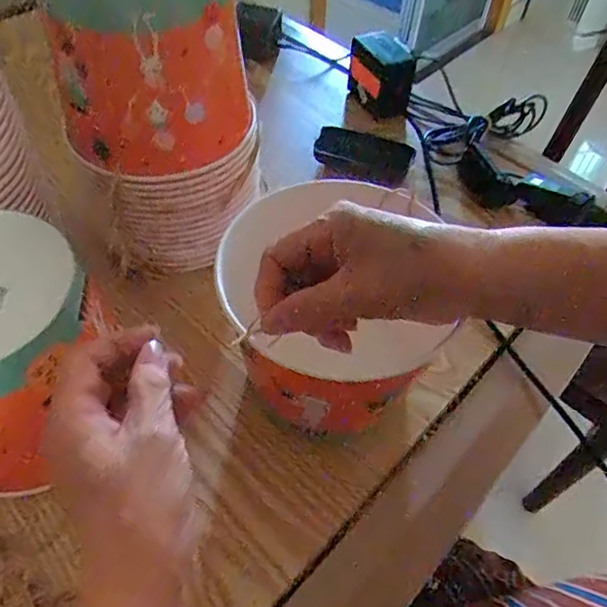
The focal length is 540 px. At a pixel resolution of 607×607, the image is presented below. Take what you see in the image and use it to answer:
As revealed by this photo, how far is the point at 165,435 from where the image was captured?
0.249m

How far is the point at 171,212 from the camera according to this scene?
0.451 m

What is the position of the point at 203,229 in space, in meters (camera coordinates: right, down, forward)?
(-0.086, -0.064, 0.469)

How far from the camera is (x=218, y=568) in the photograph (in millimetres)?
355

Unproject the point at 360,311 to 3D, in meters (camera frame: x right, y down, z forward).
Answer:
(0.032, 0.004, 0.303)

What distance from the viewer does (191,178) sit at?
423 millimetres

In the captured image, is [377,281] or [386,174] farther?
[386,174]

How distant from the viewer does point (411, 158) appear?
584 millimetres

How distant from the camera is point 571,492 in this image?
2.340ft

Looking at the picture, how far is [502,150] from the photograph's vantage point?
0.629 m

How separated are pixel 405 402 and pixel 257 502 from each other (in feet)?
0.449

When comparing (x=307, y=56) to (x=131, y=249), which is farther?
(x=307, y=56)

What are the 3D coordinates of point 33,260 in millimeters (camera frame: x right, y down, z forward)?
(-168, -27, 337)

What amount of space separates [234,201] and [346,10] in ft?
1.846

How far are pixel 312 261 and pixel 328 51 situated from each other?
2.023 ft

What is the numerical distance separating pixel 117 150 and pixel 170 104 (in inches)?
2.28

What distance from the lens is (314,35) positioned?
0.806m

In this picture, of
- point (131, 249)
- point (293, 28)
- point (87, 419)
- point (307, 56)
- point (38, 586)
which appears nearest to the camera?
point (87, 419)

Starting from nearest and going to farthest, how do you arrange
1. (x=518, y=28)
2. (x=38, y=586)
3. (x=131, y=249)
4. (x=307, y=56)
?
1. (x=38, y=586)
2. (x=131, y=249)
3. (x=307, y=56)
4. (x=518, y=28)

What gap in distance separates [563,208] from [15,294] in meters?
0.515

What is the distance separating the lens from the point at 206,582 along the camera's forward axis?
13.80 inches

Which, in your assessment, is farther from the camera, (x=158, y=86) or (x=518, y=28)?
(x=518, y=28)

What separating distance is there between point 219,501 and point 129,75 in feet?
0.979
